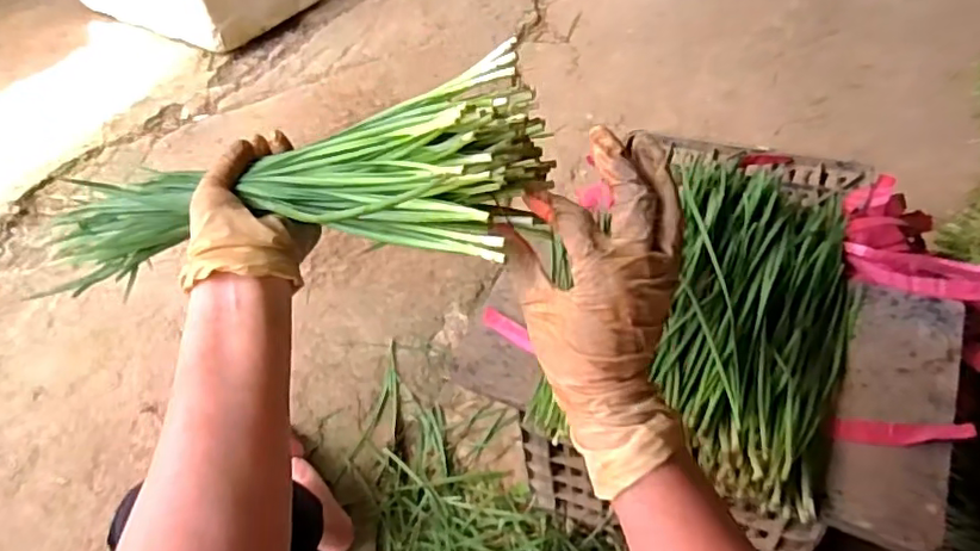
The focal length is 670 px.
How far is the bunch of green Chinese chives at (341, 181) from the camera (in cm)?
42.5
